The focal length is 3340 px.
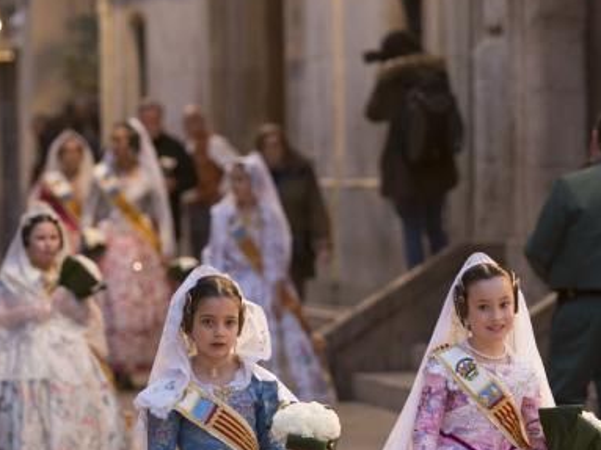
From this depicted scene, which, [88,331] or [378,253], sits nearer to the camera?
[88,331]

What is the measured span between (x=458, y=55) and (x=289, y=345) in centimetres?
362

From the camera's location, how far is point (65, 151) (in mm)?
23441

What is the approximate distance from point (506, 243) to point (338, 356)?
4.78 ft

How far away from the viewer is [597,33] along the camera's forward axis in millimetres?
21931

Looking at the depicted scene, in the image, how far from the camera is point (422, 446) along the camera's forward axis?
1005 centimetres

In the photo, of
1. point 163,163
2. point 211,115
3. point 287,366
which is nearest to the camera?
point 287,366

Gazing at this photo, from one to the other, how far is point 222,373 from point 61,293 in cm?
678

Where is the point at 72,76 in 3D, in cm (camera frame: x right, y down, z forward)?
(-266, -175, 3922)

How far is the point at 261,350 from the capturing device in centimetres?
1010

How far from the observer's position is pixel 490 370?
398 inches

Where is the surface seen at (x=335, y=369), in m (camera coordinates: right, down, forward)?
(0.24, 0.99, 22.91)

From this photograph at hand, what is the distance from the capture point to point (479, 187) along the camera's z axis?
76.6 feet

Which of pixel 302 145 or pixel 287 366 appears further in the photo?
pixel 302 145

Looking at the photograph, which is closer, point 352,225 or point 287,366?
point 287,366

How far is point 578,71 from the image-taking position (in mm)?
22116

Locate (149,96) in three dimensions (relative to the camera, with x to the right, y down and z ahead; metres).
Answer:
(-1.57, -1.34, 34.90)

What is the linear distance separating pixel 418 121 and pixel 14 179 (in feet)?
66.4

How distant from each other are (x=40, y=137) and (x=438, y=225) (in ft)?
29.7

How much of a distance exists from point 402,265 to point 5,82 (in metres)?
17.7

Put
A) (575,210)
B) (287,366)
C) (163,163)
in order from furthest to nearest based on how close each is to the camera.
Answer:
(163,163), (287,366), (575,210)

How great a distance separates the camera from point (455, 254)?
894 inches

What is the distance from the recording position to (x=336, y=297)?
90.9 ft
